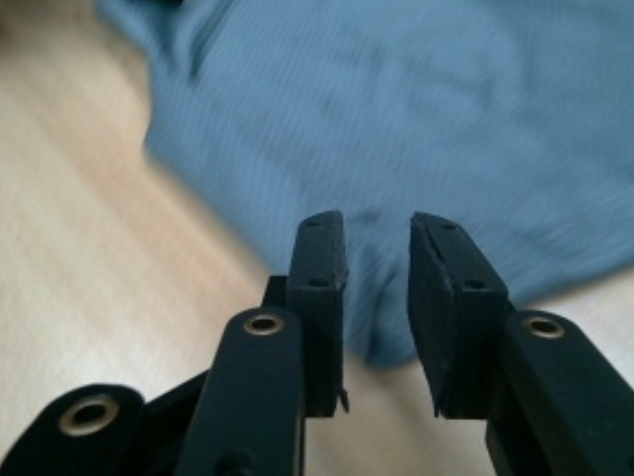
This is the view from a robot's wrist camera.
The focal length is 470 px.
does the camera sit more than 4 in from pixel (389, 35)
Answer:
Yes
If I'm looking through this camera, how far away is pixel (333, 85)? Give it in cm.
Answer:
17.9 cm
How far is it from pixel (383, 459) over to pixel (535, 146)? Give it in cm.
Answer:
10.9 cm
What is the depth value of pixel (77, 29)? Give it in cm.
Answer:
21.6 cm
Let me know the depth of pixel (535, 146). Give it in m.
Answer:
0.153 m
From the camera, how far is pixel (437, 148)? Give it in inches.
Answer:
6.2 in
